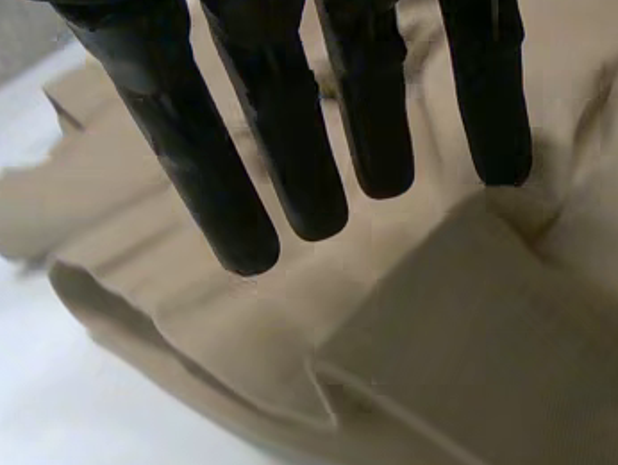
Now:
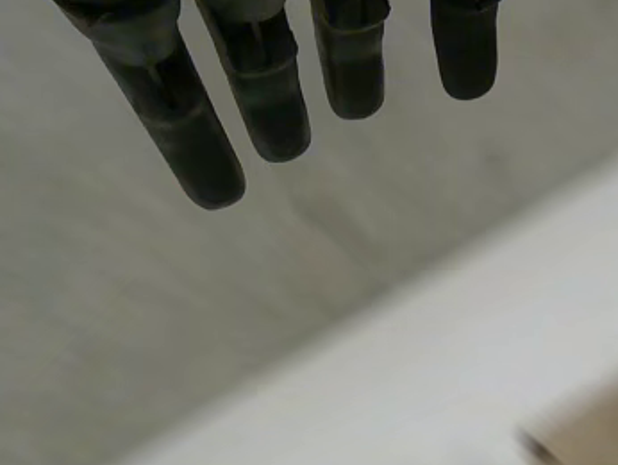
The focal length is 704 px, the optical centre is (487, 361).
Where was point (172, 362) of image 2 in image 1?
out of view
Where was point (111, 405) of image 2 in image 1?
out of view
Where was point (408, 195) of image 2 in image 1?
out of view
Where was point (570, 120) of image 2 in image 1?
out of view
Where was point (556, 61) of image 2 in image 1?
out of view
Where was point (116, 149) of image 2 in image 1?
out of view
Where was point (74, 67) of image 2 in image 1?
out of view
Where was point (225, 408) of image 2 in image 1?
out of view
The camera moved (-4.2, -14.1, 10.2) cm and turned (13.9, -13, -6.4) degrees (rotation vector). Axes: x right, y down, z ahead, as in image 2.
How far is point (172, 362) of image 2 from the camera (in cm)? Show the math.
In image 1: out of view, so can't triangulate
Depth ≈ 62.9 cm
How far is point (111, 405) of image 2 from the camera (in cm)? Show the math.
In image 1: out of view, so can't triangulate
Depth ≈ 61.5 cm
